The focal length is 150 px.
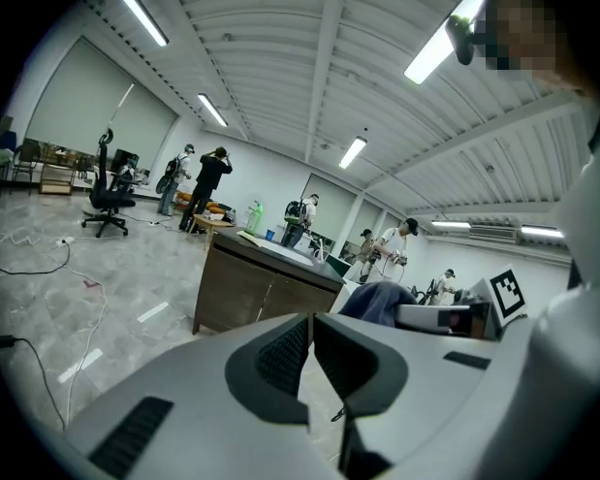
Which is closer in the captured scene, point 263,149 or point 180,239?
point 180,239

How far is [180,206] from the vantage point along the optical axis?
3.462 metres

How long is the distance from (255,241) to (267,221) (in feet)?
11.642

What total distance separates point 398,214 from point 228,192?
5.513m

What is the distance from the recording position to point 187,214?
2388mm

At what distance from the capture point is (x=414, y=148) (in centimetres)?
183.1

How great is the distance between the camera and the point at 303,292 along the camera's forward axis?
799 mm

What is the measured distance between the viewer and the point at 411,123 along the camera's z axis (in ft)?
4.680

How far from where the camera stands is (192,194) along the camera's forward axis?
238.4cm

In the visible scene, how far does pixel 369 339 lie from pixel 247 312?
0.897m

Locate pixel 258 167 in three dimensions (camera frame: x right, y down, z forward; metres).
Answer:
(-1.251, -2.172, 4.072)

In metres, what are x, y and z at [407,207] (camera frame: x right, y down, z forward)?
(3.392, -1.068, 3.955)

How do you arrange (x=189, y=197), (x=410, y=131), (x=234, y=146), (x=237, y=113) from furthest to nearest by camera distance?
(x=234, y=146), (x=189, y=197), (x=237, y=113), (x=410, y=131)

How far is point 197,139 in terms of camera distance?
3794 mm

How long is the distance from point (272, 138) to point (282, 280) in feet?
13.910

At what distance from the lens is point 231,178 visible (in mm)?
4048

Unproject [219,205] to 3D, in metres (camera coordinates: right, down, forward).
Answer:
(-2.358, -1.029, 3.977)

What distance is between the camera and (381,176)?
322.1cm

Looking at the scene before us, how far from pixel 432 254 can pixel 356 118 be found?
4852 mm

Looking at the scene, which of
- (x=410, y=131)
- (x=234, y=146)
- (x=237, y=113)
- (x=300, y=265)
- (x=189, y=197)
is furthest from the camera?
(x=234, y=146)

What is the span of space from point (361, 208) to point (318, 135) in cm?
256.0
